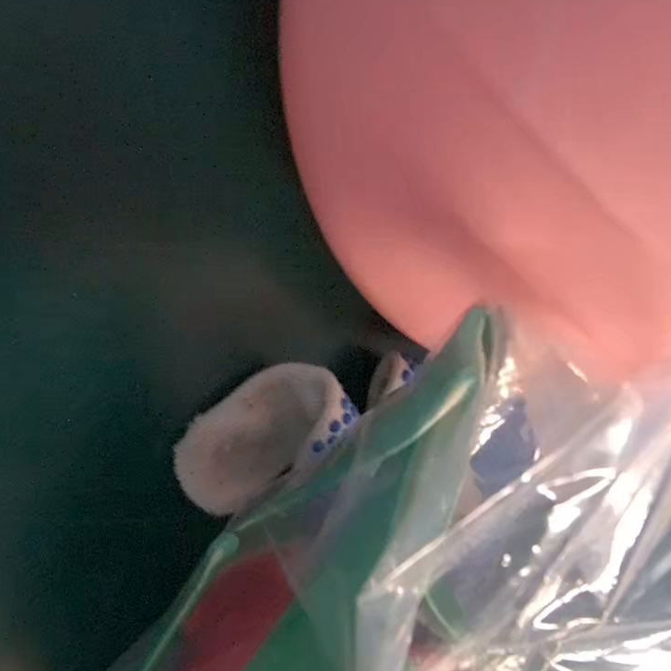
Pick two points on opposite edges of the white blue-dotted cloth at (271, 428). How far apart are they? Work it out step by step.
Physical span: about 5.0 cm
Edges: (183, 491), (337, 382)
Apparent span = sqrt((337 - 183)^2 + (491 - 382)^2) = 189 px
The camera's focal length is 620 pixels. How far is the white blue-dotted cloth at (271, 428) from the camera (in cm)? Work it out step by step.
Depth = focal length * physical span / apparent span = 620 * 5.0 / 189 = 16.4 cm
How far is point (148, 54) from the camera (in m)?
0.147
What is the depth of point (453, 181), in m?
0.119
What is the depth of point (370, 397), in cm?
20.1
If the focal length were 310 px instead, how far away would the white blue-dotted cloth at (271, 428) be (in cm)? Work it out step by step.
Depth = focal length * physical span / apparent span = 310 * 5.0 / 189 = 8.2 cm
